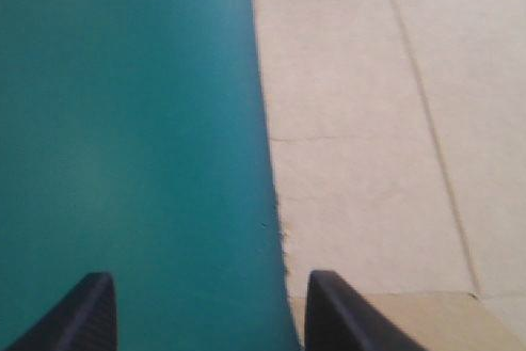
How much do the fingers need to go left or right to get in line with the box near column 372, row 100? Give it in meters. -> I'd say 0.104 meters to the right.
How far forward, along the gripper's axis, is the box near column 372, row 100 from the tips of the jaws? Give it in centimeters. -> Estimated 22.4 centimeters.
